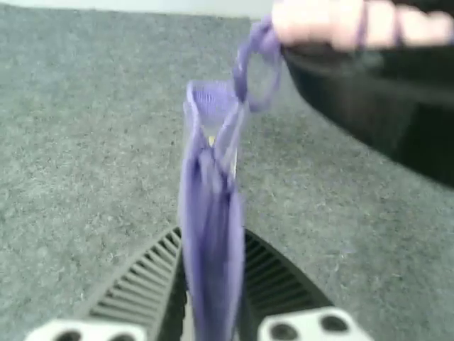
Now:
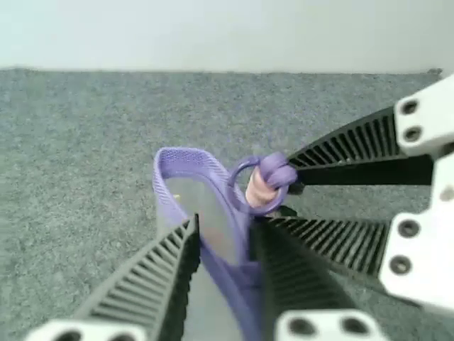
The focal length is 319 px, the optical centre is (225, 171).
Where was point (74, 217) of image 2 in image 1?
[61, 184]
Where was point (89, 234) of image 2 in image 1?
[77, 205]
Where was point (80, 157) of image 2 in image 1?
[68, 114]
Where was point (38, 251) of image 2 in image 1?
[20, 222]
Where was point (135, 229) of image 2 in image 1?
[129, 201]
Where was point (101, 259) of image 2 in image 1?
[90, 234]
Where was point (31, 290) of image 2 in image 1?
[13, 267]
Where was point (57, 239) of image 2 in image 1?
[41, 209]
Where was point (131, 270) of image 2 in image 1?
on the gripper
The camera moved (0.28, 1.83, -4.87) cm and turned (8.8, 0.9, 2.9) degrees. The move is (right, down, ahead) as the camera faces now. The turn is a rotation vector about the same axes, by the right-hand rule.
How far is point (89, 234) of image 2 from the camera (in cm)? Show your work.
In image 1: (77, 205)
Lens distortion: small
Without the rotation = (77, 205) rotated by (-8.8, -0.9, -2.9) degrees = (69, 264)
Disparity in y = 264 − 234 = 30 px
Pixels from centre = 264 − 171 = 93 px
Depth = (focal length × move down − pixels from centre × move ahead) / disparity = (319 × 1.83 − 93 × (-4.87)) / 30 = (583.77 − (-452.91)) / 30 = 1036.68 / 30 = 34.6 cm
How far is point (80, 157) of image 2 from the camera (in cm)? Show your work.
In image 1: (68, 114)
Lens distortion: small
Without the rotation = (68, 114) rotated by (-8.8, -0.9, -2.9) degrees = (62, 171)
Disparity in x = 62 − 80 = -18 px
Pixels from centre = 62 − 225 = -163 px
Depth = (focal length × move right − pixels from centre × move ahead) / disparity = (319 × 0.28 − (-163) × (-4.87)) / (-18) = (89.32 − 793.81) / (-18) = -704.49 / (-18) = 39.1 cm
